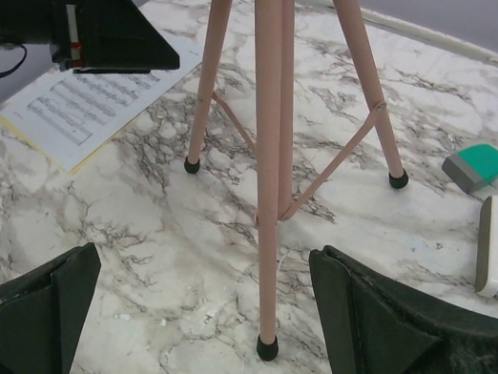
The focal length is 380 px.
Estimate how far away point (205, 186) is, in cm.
46.1
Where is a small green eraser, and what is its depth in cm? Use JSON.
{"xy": [476, 165], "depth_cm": 39.3}
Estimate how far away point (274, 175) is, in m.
0.230
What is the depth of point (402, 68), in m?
0.517
